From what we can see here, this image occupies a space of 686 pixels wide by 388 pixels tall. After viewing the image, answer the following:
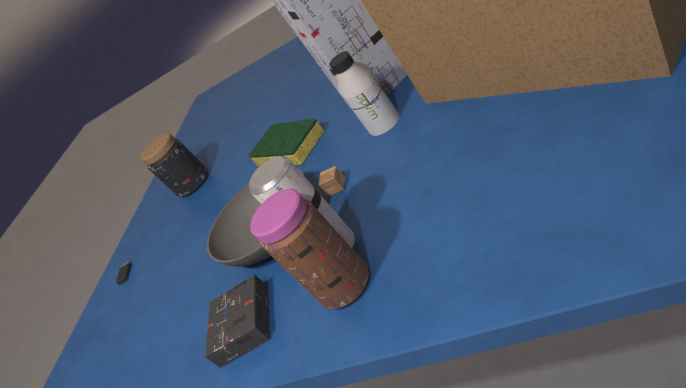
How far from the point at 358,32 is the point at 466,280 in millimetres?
420

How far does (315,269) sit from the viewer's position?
0.530 metres

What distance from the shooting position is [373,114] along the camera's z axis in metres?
0.743

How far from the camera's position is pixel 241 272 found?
72.6 centimetres

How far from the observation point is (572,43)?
561 mm

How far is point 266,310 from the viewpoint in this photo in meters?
0.632

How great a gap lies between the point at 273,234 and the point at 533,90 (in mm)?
349

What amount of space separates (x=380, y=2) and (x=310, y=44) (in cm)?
15.7

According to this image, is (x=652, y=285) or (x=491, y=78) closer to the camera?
(x=652, y=285)

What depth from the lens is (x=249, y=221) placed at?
0.785m

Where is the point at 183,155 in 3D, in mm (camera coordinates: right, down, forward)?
(-278, -67, 964)

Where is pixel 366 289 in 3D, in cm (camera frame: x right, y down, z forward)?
(2.4, 9.9, 57.1)

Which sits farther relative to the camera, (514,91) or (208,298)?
(208,298)

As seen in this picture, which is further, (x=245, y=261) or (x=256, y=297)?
(x=245, y=261)

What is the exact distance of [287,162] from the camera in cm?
56.7

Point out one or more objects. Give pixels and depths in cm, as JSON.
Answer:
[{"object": "plug", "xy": [124, 272], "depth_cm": 91.2}, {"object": "cube", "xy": [332, 181], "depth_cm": 71.2}, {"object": "jar", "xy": [175, 165], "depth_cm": 95.4}]

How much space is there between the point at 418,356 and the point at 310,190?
0.658ft

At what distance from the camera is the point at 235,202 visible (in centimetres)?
79.0
